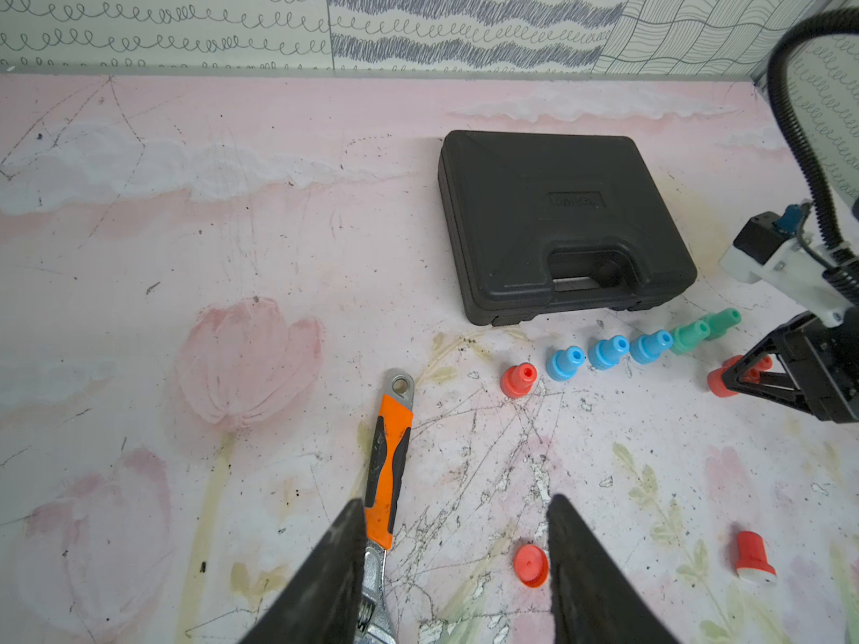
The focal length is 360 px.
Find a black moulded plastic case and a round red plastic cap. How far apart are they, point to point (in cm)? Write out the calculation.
Black moulded plastic case: at (563, 231), depth ≈ 33.9 cm
Round red plastic cap: at (531, 560), depth ≈ 28.0 cm
Offset in the image plane ≈ 25.5 cm
Depth offset = 33.9 − 28.0 = 5.9 cm
Total distance = √(offset in the image plane² + depth offset²) = √(25.5² + 5.9²) = 26.2 cm
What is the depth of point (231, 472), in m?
0.267
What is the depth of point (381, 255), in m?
0.365
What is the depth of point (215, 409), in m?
0.281
